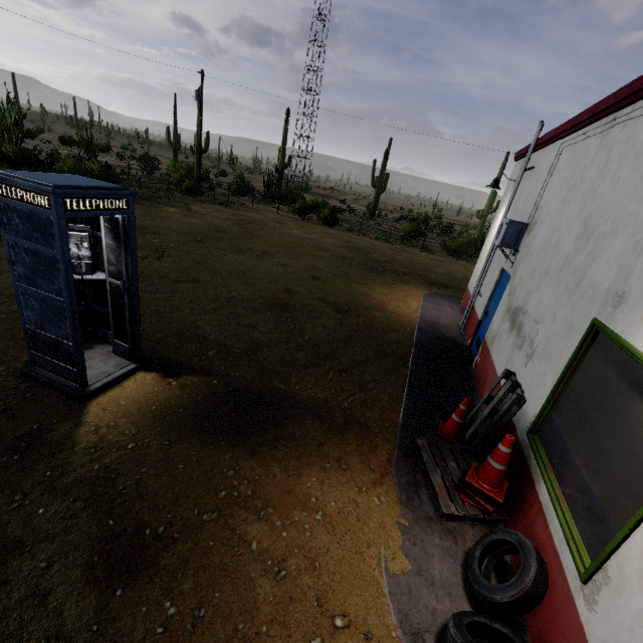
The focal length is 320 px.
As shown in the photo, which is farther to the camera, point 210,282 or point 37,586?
point 210,282

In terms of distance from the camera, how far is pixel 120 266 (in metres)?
4.46

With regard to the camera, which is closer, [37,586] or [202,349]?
[37,586]

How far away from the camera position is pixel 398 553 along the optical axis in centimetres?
331

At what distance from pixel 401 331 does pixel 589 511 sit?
20.3ft

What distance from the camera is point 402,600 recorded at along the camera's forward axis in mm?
2934

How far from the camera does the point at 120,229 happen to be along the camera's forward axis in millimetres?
4215

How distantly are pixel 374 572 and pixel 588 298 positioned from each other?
11.9ft

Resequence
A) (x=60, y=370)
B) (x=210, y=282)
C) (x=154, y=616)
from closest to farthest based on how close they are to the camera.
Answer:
(x=154, y=616) < (x=60, y=370) < (x=210, y=282)

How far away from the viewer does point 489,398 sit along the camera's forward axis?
509 centimetres

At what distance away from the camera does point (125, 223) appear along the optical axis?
429cm

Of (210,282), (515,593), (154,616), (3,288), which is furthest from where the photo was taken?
(210,282)

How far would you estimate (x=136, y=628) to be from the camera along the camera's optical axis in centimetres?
244

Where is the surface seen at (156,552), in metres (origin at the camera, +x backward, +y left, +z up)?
(-2.92, 1.50, -2.10)

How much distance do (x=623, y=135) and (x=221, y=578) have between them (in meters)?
6.49

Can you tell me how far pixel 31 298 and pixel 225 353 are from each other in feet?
9.40

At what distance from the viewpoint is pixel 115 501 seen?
10.7 feet

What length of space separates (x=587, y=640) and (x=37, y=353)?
21.0 feet

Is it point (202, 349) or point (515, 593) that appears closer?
point (515, 593)

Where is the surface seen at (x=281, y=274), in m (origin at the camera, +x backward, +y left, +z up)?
(-11.20, 1.38, 1.63)

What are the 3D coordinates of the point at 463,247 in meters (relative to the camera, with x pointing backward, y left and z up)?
(-23.45, -10.37, 5.39)

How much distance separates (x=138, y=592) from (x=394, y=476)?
2906mm

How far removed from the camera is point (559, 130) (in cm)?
620
